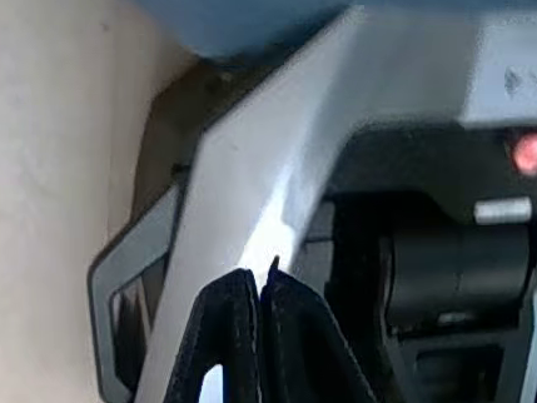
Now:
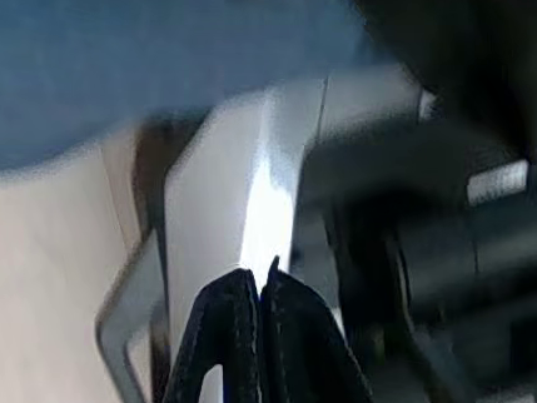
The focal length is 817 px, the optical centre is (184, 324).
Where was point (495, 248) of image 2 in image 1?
[476, 275]
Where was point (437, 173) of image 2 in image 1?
[450, 191]
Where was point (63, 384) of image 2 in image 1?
[9, 327]
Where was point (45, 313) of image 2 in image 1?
[11, 251]
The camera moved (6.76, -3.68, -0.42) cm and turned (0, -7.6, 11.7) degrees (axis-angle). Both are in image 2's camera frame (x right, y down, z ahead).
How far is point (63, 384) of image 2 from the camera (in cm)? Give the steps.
Same point in image 1: (9, 327)
Lens distortion: small
Corrected for the turn = (9, 327) rotated by (0, 7.6, -11.7) degrees = (123, 351)
Disparity in x = 123 − 63 = 60 px
Pixels from centre = 123 − 184 = -61 px
Depth = (focal length × move right − pixels from centre × move ahead) / disparity = (817 × 6.76 − (-61) × (-0.42)) / 60 = (5522.92 − 25.62) / 60 = 5497.3 / 60 = 91.6 cm
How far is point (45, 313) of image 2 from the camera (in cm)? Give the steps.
Same point in image 1: (11, 251)
Lens distortion: small
Corrected for the turn = (11, 251) rotated by (0, 7.6, -11.7) degrees = (110, 277)
Disparity in x = 110 − 45 = 65 px
Pixels from centre = 110 − 184 = -74 px
Depth = (focal length × move right − pixels from centre × move ahead) / disparity = (817 × 6.76 − (-74) × (-0.42)) / 65 = (5522.92 − 31.08) / 65 = 5491.84 / 65 = 84.5 cm
